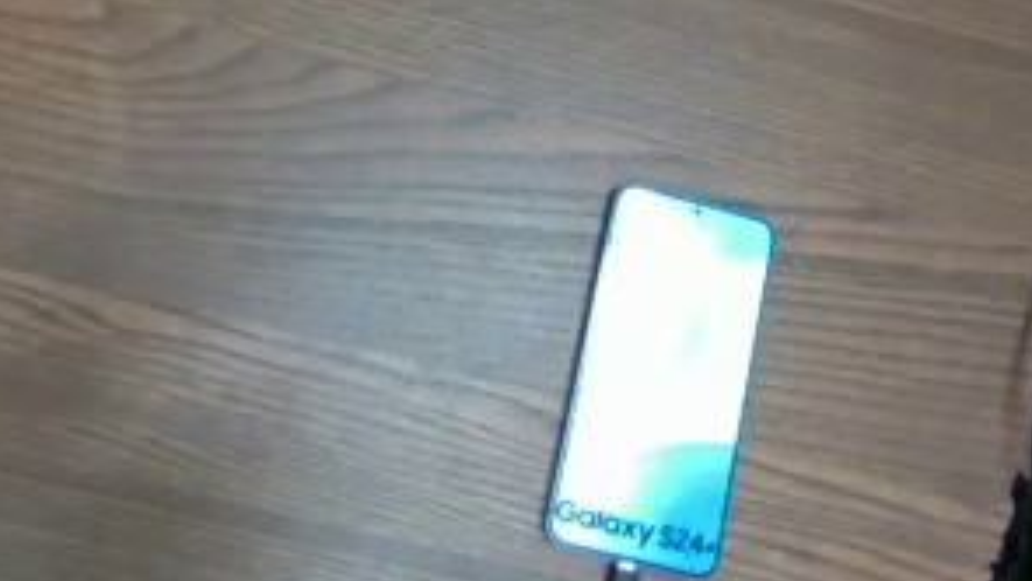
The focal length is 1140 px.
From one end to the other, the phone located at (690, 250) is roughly 16 centimetres.
